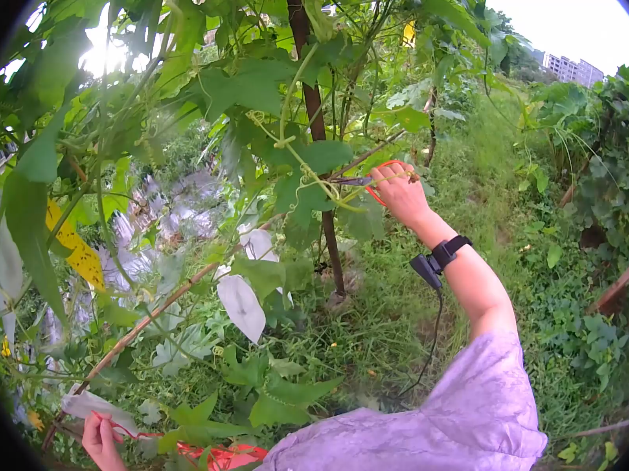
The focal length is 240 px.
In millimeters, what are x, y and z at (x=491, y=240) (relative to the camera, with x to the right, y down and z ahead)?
(1373, 51, 1522)

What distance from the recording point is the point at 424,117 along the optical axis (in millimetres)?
846

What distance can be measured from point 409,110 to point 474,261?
0.72m

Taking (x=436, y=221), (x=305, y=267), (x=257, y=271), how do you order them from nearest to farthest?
(x=436, y=221) < (x=257, y=271) < (x=305, y=267)

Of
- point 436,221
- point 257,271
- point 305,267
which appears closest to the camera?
point 436,221

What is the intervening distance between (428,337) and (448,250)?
1.19 metres

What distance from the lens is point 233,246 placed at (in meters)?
0.53

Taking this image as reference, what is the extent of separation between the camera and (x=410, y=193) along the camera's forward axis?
0.38 meters

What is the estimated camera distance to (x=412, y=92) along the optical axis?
1319 millimetres

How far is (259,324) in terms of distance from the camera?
2.141 feet

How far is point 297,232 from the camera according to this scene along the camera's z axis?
0.90 m

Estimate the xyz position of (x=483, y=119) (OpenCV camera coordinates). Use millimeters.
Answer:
(2811, -1953, 2990)

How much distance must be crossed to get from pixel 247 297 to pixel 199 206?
1.88 metres

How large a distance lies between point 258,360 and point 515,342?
1.266 feet

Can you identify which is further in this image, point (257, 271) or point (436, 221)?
point (257, 271)

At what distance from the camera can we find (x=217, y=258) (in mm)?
509

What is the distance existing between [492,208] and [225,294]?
216.3 cm

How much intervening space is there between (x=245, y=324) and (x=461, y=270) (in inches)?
20.49

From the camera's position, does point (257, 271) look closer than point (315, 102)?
Yes

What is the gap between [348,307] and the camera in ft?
4.51

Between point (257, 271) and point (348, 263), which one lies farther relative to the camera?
point (348, 263)

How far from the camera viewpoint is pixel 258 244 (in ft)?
1.79

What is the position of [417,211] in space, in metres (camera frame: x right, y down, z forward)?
(0.171, -0.040, 0.379)
